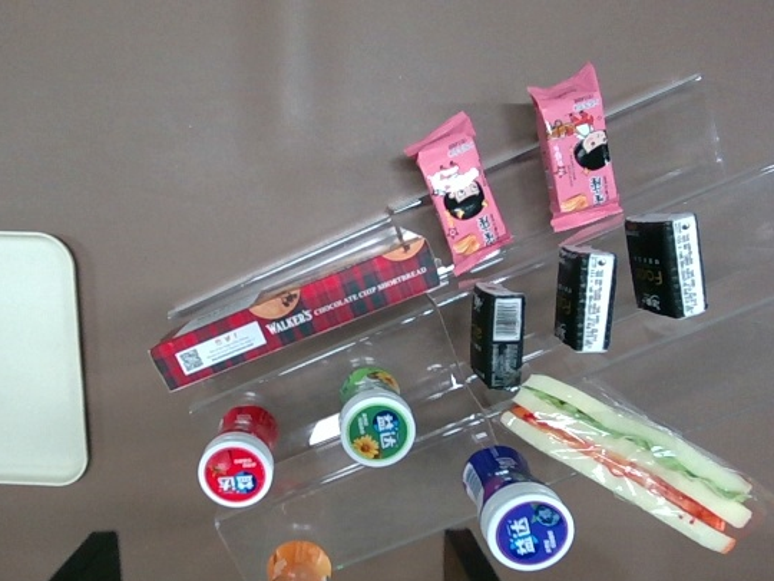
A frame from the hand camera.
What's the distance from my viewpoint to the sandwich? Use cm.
Roughly 35.2cm
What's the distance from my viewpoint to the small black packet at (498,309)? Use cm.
Roughly 40.3cm
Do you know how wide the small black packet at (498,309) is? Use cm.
Roughly 3.7cm
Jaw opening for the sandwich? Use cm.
Roughly 5.0cm
